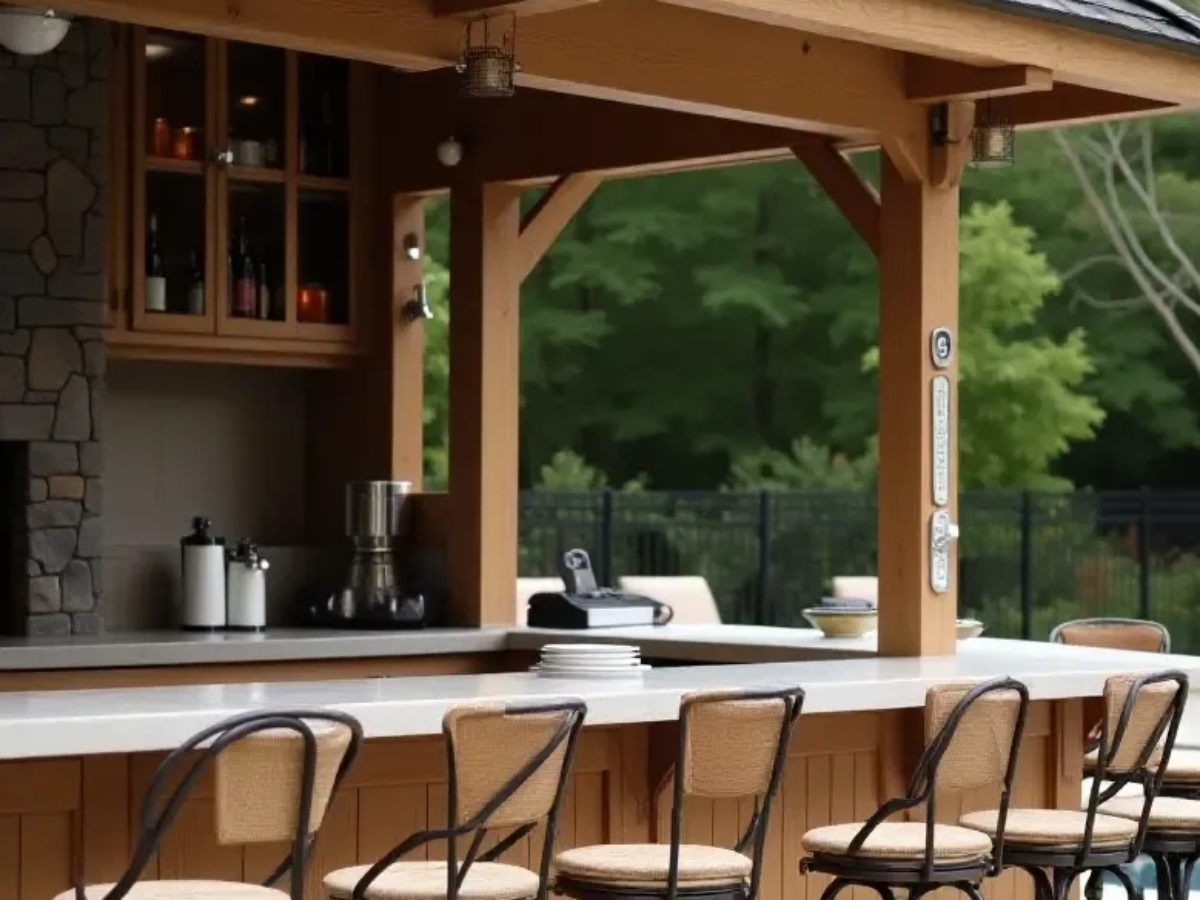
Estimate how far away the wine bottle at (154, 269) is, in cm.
878.9
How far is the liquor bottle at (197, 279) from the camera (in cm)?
886.7
